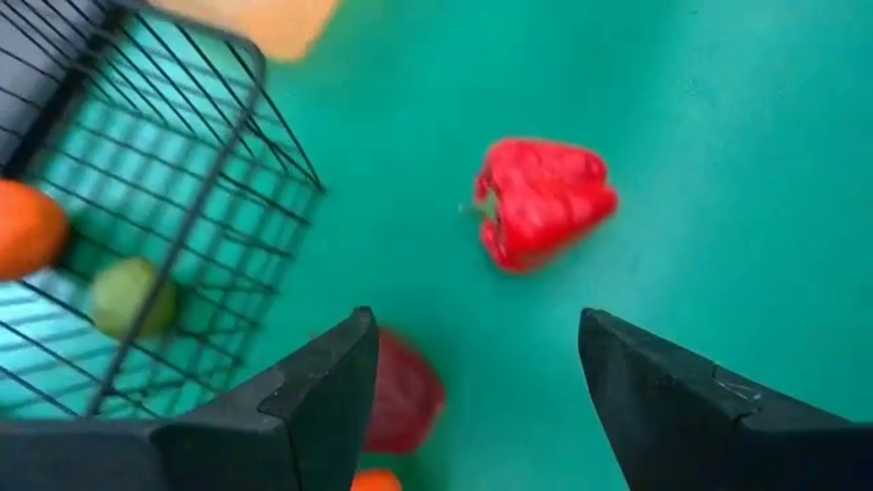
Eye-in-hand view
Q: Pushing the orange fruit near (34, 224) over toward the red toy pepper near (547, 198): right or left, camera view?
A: right
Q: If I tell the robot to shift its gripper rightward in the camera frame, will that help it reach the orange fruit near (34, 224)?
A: no
